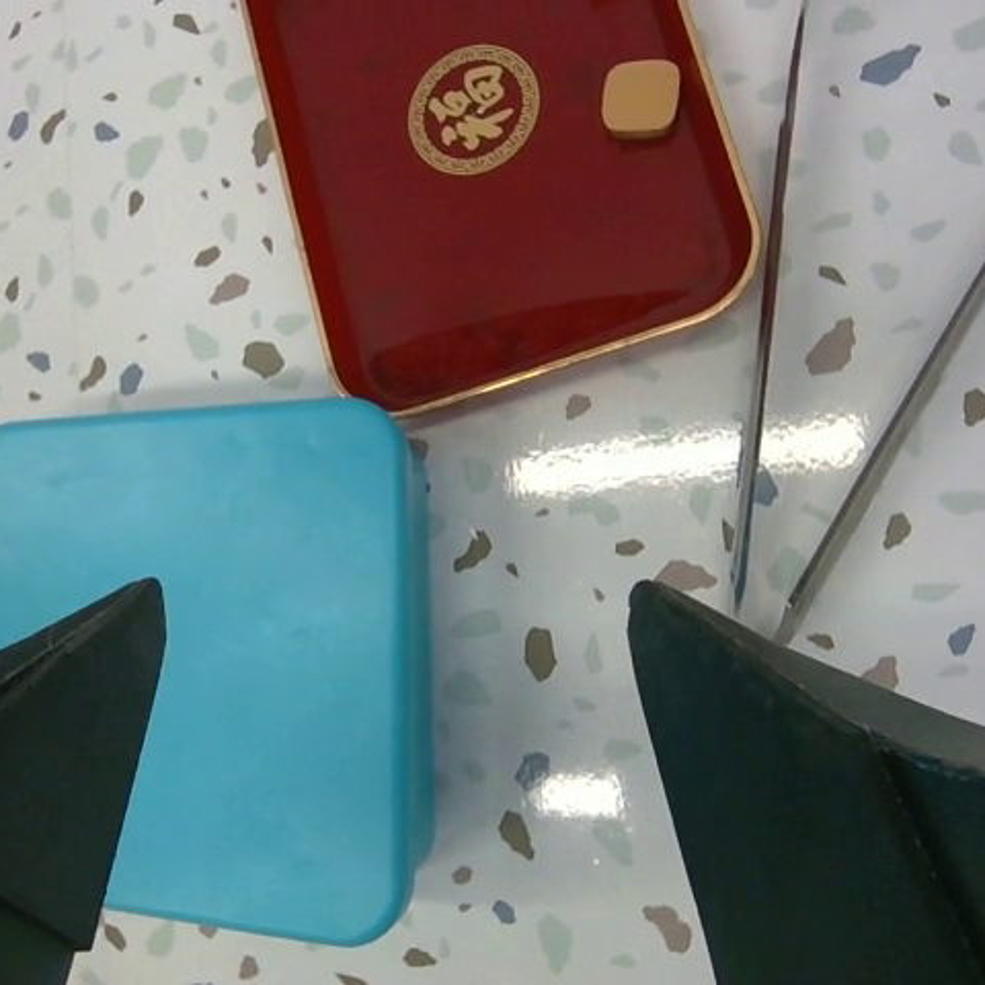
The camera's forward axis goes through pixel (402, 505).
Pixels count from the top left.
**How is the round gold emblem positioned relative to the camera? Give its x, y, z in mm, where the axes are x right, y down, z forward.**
[30, -165, 333]

